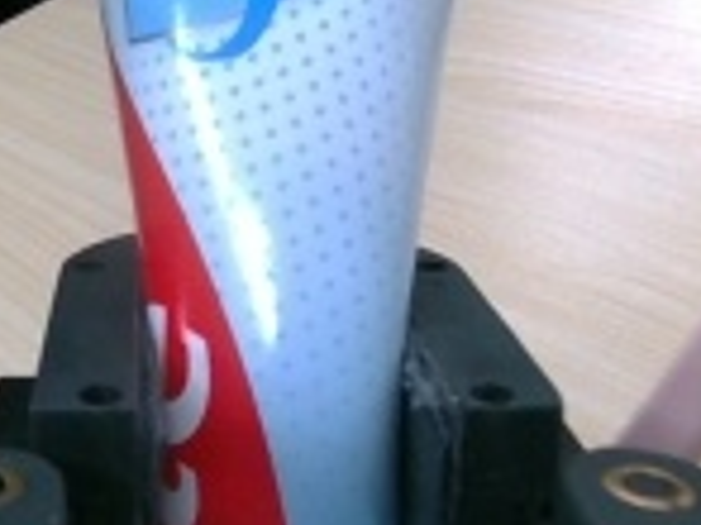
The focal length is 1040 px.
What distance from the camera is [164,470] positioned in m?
0.084

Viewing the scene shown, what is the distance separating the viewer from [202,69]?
0.261 ft

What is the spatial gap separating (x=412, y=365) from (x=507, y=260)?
0.709 feet

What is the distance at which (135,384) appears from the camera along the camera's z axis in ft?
0.253

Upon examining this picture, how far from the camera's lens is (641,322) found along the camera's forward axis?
277 mm

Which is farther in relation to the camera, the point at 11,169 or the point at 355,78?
the point at 11,169

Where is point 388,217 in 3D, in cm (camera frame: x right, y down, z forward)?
(0.3, -0.4, 8.5)

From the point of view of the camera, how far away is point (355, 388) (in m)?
0.085

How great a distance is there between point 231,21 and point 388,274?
2.4 cm

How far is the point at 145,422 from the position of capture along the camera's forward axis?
0.254 feet

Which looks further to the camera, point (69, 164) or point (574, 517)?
point (69, 164)

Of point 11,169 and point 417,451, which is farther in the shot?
point 11,169

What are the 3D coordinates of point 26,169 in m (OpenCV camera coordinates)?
(-0.122, -0.035, 0.376)

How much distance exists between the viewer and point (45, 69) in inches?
17.30

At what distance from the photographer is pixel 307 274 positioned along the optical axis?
83 millimetres

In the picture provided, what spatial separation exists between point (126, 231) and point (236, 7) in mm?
267

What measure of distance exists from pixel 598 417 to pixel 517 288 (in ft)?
0.164
